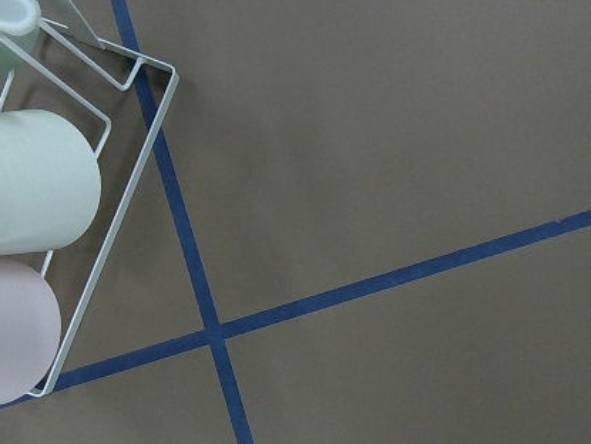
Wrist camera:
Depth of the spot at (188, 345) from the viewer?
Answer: It's roughly 427 millimetres from the lens.
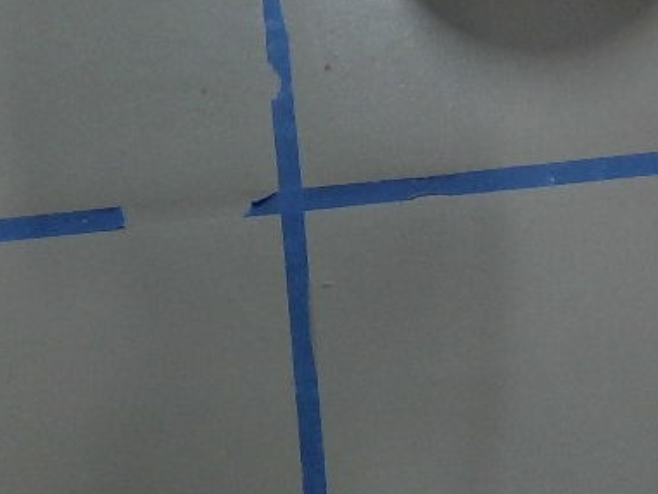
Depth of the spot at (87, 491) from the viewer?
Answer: It's roughly 335 millimetres from the lens.
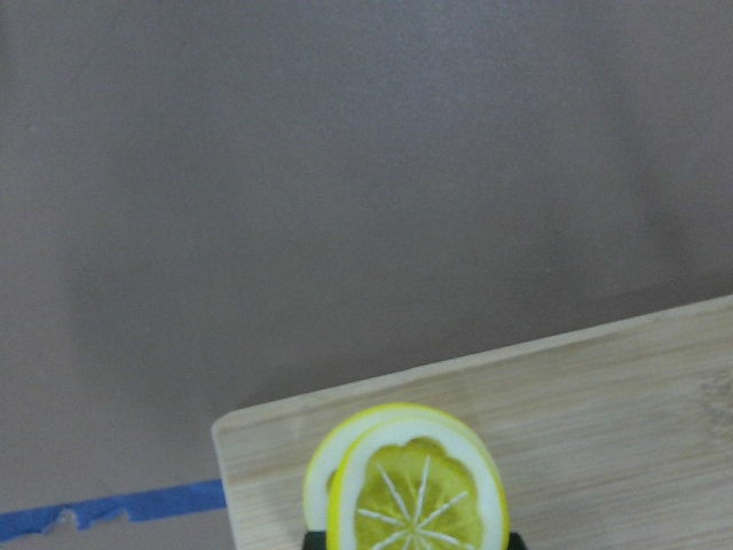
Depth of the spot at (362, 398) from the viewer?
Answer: It's roughly 165 millimetres from the lens.
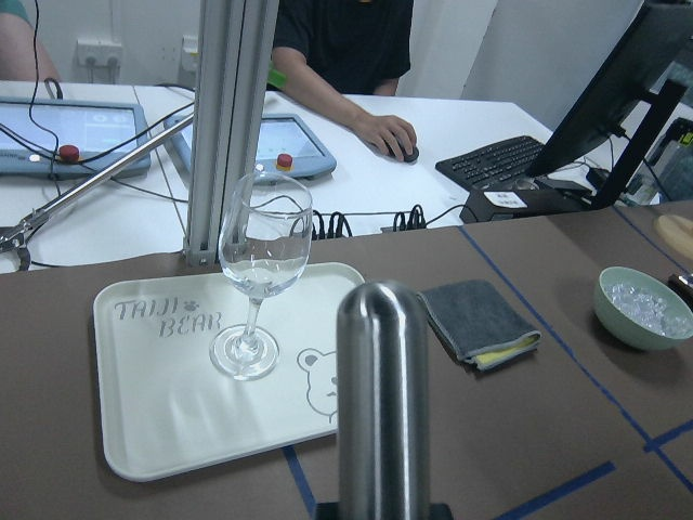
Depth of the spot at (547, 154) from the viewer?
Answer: It's roughly 912 millimetres from the lens.
